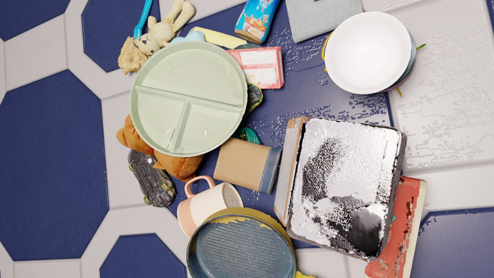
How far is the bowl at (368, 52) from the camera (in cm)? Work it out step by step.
Opposite edges: (323, 52), (411, 52)
True span ~ 13.2 cm
Span in the image = 411 - 323 = 88 px
Focal length ~ 350 px
Distance = focal length * true span / span in the image = 350 * 13.2 / 88 = 52.5 cm
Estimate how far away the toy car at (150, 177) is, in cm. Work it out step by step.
Opposite edges: (133, 150), (160, 207)
True span ~ 14.2 cm
Span in the image = sqrt((160 - 133)**2 + (207 - 150)**2) = 63 px
Distance = focal length * true span / span in the image = 350 * 14.2 / 63 = 78.9 cm
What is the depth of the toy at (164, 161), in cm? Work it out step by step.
Opposite edges: (119, 129), (196, 171)
True span ~ 18.1 cm
Span in the image = sqrt((196 - 119)**2 + (171 - 129)**2) = 88 px
Distance = focal length * true span / span in the image = 350 * 18.1 / 88 = 72.0 cm
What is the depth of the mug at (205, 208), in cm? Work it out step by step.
Opposite edges: (178, 222), (235, 189)
True span ~ 13.1 cm
Span in the image = sqrt((235 - 178)**2 + (222 - 189)**2) = 66 px
Distance = focal length * true span / span in the image = 350 * 13.1 / 66 = 69.5 cm
